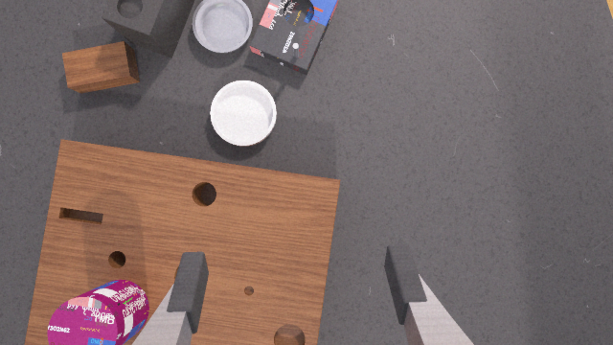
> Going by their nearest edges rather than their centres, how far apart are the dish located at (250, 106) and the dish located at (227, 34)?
roughly 2.6 centimeters
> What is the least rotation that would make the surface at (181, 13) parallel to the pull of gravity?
roughly 0 deg
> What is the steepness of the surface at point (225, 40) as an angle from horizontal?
roughly 0 deg
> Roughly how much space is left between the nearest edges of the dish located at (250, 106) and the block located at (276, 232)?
roughly 1.7 centimeters
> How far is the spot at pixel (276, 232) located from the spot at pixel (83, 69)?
roughly 20.6 centimeters
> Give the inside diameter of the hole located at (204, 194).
roughly 1.9 centimeters
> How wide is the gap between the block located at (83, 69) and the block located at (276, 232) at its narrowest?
roughly 4.5 centimeters
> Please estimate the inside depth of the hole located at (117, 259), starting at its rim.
roughly 2.4 centimeters
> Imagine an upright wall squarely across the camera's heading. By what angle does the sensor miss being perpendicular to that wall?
roughly 3 deg
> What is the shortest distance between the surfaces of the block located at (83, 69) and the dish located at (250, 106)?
roughly 6.9 centimeters
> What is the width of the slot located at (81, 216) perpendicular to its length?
roughly 0.8 centimeters
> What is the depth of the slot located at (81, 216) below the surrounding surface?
roughly 1.3 centimeters
